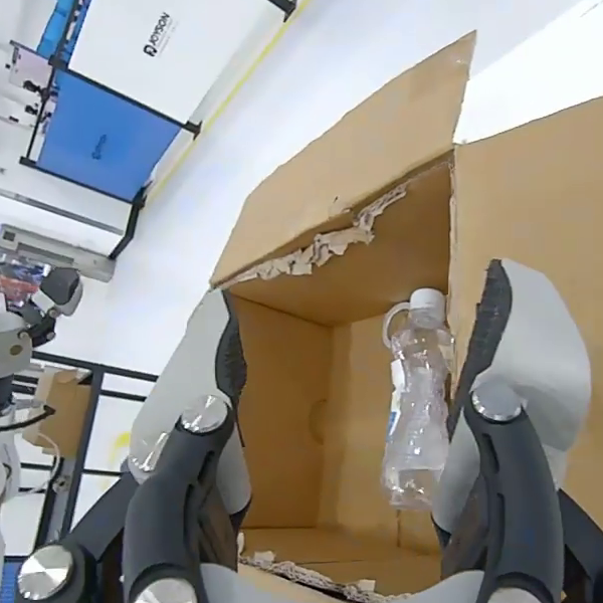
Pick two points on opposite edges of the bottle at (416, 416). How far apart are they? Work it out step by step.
Real size ≈ 17.5 cm
Edge pixels: (415, 508), (418, 290)
Size in the image = √((418 − 415)² + (508 − 290)²) = 218 px
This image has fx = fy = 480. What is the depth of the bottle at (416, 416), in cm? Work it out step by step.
Distance from the camera = focal length × real size / size in the image = 480 × 17.5 / 218 = 38.5 cm
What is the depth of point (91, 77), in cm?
330.8
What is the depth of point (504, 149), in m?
0.244
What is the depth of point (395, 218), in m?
0.325
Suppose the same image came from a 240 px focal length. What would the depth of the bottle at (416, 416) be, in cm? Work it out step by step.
Distance from the camera = focal length × real size / size in the image = 240 × 17.5 / 218 = 19.3 cm
